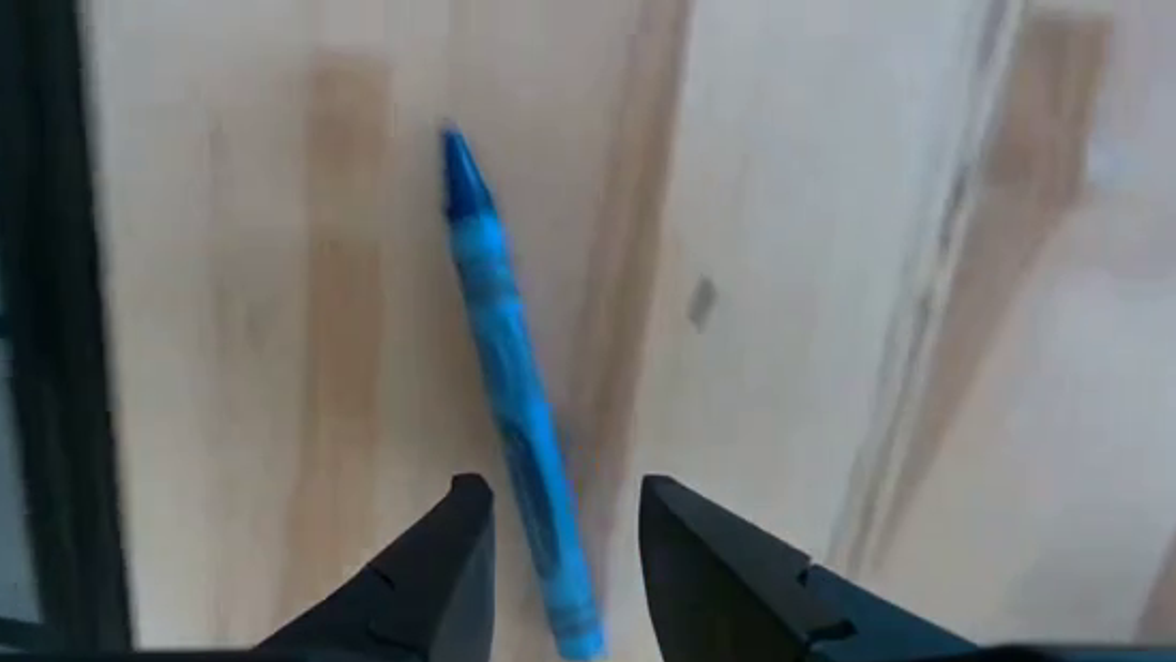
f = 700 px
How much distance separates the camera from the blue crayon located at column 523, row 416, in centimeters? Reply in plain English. The range from the camera to the blue crayon located at column 523, row 416 is 11.5 centimeters.
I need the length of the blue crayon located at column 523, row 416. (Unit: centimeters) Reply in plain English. The length of the blue crayon located at column 523, row 416 is about 9.6 centimeters.
